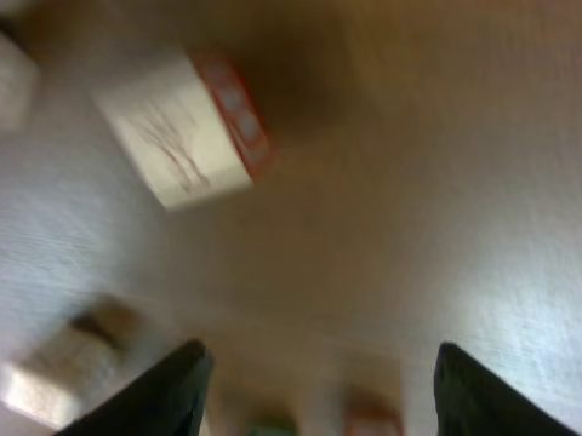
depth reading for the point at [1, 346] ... 215 millimetres.
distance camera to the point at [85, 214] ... 166 millimetres.
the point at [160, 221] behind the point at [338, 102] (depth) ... 34 millimetres.
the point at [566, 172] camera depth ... 122 millimetres.
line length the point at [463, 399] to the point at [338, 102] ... 92 millimetres.
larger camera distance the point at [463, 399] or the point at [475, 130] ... The point at [475, 130].
